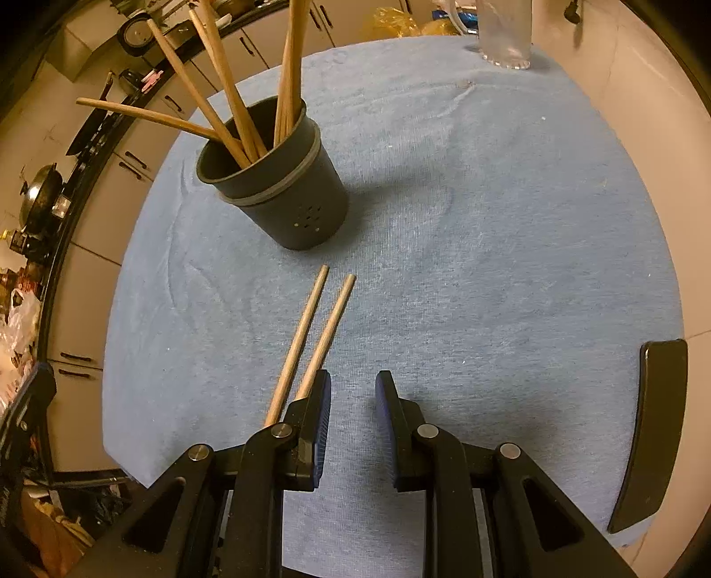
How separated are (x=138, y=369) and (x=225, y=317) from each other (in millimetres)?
158

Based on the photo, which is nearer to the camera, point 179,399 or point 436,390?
point 436,390

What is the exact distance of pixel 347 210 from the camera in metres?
0.213

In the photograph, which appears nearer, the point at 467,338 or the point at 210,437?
the point at 467,338

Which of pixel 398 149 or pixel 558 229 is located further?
pixel 398 149

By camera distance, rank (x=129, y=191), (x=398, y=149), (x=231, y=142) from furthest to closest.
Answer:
(x=129, y=191) > (x=398, y=149) > (x=231, y=142)

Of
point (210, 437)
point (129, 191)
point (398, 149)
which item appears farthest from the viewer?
point (129, 191)

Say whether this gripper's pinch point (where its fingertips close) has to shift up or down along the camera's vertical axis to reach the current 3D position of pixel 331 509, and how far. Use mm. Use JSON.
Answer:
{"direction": "down", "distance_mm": 107}

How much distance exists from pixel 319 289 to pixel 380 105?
22.2cm

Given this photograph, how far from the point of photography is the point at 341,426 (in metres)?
0.170

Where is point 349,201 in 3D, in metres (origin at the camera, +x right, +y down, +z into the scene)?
(0.000, -0.088, 0.215)

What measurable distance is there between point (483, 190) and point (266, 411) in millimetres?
241

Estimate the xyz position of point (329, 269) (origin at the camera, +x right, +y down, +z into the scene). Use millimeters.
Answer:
(-16, -28, 204)

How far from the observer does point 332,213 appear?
194 millimetres

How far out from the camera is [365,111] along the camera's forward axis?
243 mm

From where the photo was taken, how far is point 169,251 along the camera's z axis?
0.905 ft

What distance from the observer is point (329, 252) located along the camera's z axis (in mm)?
207

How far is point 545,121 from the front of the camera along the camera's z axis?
181 mm

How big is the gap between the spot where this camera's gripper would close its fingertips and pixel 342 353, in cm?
5.5

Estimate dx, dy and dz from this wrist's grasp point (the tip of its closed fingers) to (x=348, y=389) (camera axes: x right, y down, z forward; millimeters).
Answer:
(-2, 18, 47)

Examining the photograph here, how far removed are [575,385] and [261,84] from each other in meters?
0.581

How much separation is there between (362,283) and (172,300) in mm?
209

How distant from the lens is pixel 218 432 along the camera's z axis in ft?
0.638

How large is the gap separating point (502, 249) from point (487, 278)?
0.027 meters

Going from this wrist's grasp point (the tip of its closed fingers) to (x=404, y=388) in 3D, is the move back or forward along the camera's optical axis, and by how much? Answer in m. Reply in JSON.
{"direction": "forward", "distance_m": 0.037}

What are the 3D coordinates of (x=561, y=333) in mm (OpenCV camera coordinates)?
(142, 18, 143)

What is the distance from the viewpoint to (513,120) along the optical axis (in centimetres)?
19.2
